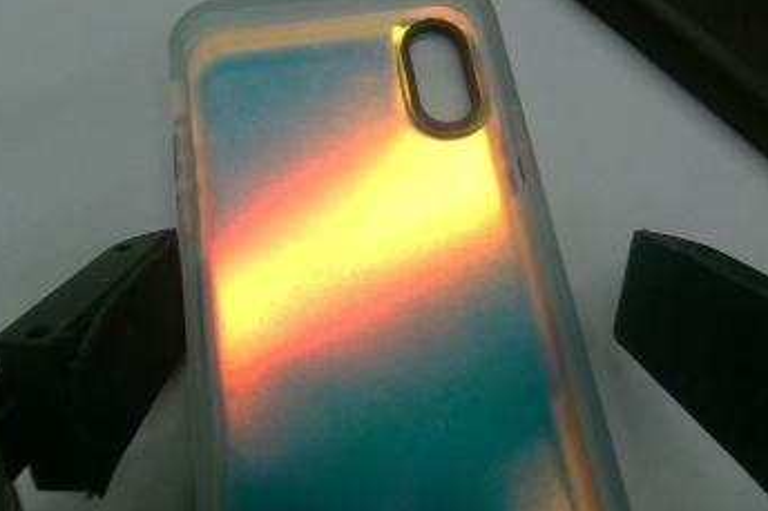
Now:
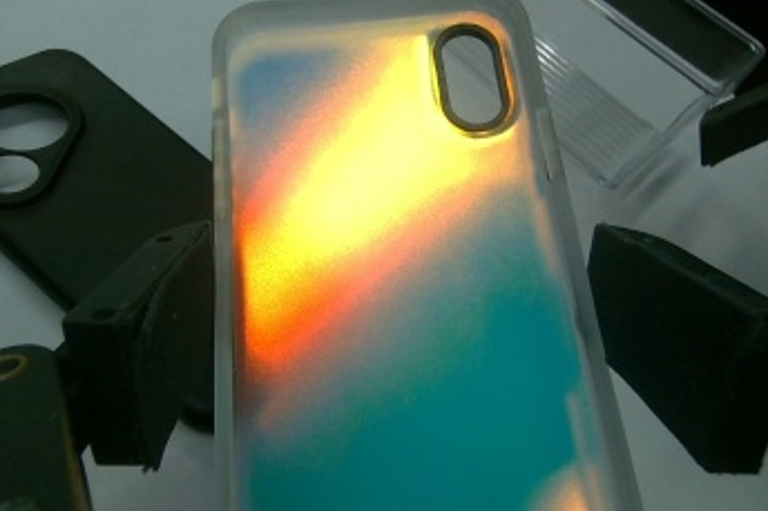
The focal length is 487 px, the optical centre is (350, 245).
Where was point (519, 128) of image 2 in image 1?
moved
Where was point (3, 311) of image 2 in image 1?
[631, 102]
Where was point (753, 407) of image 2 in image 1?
on the gripper
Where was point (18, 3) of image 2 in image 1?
out of view
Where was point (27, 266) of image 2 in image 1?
[669, 43]
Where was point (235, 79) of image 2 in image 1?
moved
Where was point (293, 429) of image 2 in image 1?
moved
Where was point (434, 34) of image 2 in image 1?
moved
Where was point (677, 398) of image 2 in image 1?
on the gripper
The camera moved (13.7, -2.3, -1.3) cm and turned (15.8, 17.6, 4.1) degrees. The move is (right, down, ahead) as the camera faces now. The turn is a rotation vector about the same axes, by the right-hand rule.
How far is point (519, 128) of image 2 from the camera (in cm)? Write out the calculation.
In image 1: it moved, so can't triangulate
Depth ~ 9.3 cm
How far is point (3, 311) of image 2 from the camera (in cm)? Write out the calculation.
In image 1: (631, 102)
Lens distortion: small
Corrected for the turn = (631, 102) rotated by (-15.8, -17.6, -4.1) degrees = (445, 237)
Disparity in x = 445 - 3 = 442 px
Pixels from centre = 445 - 350 = 95 px
Depth = (focal length * move right - pixels from centre * move ahead) / disparity = (487 * 13.7 - 95 * (-1.3)) / 442 = (6671.9 - (-123.5)) / 442 = 6795.4 / 442 = 15.4 cm
